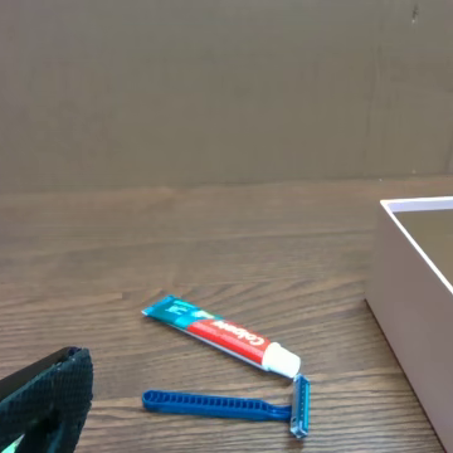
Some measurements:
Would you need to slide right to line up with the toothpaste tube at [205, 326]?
No.
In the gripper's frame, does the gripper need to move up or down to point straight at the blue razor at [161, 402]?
It's down in the gripper's frame.
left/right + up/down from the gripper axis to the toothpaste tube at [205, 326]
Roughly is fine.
You'd move 2in left and 6in down.
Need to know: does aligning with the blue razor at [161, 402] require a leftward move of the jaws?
Yes.
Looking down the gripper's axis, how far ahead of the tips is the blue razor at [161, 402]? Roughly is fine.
Around 5in forward.
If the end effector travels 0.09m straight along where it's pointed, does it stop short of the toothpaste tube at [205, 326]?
Yes.
